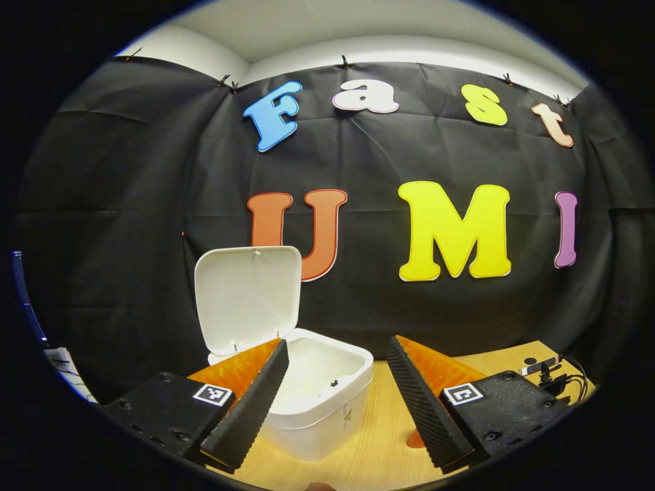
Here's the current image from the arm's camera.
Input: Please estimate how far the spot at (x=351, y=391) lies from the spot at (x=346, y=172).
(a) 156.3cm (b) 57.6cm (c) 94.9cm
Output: b
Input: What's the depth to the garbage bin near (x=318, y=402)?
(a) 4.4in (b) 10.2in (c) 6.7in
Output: c
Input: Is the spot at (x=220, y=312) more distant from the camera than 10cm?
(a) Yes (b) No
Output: a
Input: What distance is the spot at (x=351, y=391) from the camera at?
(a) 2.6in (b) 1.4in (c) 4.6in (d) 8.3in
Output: d
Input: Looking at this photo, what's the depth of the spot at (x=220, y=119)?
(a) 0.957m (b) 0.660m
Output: b
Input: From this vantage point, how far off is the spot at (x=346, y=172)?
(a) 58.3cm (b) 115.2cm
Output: a
